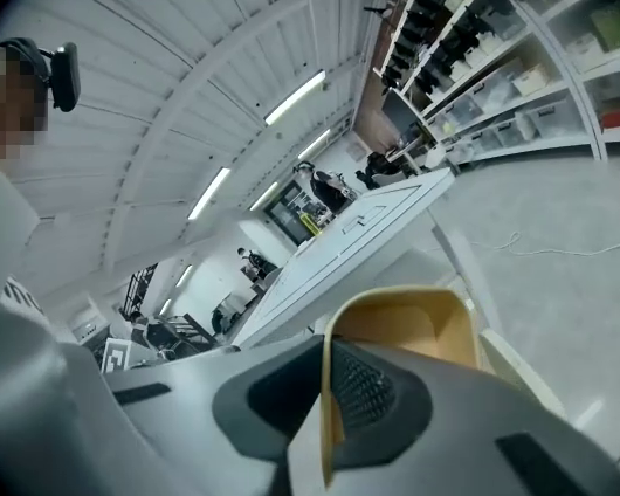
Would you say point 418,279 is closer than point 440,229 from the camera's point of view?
No

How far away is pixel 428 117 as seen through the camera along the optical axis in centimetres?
182.8

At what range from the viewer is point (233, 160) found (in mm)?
3446

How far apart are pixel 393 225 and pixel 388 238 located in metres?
0.022

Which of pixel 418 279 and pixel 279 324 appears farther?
pixel 418 279

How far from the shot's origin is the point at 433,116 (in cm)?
165.0

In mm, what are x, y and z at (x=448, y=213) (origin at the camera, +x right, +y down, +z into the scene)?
(253, -65, 266)

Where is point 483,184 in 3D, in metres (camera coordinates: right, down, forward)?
(1.852, -0.705, 1.330)

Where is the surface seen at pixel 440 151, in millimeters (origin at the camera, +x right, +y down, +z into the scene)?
(1822, -1393, 1940)

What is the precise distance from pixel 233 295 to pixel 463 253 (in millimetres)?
6254

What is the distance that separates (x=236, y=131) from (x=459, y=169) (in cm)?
377.1

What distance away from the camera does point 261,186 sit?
5.269 meters

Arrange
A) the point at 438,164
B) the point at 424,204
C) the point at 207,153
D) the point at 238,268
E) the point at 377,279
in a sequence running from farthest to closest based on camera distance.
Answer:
the point at 238,268
the point at 207,153
the point at 438,164
the point at 377,279
the point at 424,204

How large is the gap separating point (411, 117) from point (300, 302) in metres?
3.819

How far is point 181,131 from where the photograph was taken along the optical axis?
1.869 metres

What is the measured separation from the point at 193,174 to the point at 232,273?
3.470m

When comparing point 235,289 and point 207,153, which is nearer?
point 207,153

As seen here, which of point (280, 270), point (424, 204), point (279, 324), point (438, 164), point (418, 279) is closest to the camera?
point (424, 204)

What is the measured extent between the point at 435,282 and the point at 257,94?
3.331 metres

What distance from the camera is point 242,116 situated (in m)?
2.490

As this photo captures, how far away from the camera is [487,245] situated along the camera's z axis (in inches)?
34.10

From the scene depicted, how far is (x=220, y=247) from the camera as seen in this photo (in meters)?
5.404

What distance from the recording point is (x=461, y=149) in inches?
65.77
